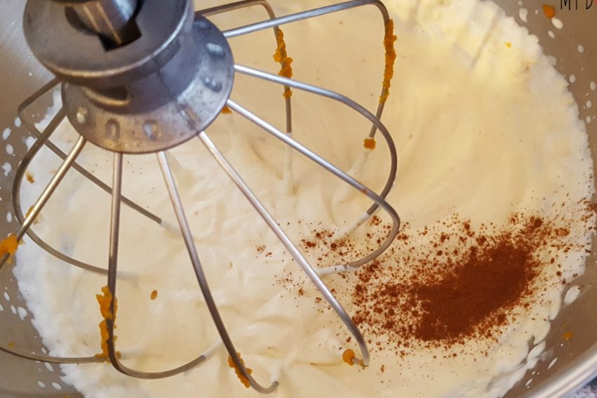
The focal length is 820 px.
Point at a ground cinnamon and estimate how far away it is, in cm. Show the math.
Location: (451, 283)
Edges: (353, 318), (554, 234)
Size in the image = sqrt((554 - 353)**2 + (318 - 234)**2) = 218 px
Physical size ~ 7.8 cm
Distance from the camera = focal length * physical size / size in the image = 820 * 7.8 / 218 = 29.3 cm
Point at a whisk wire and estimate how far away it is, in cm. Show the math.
Location: (289, 244)
Edges: (203, 132), (368, 359)
Size in the image = sqrt((368 - 203)**2 + (359 - 132)**2) = 281 px
Physical size ~ 7.9 cm
Distance from the camera = focal length * physical size / size in the image = 820 * 7.9 / 281 = 23.1 cm
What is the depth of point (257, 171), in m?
0.33
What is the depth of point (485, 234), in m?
0.30
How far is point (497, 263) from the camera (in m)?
0.29
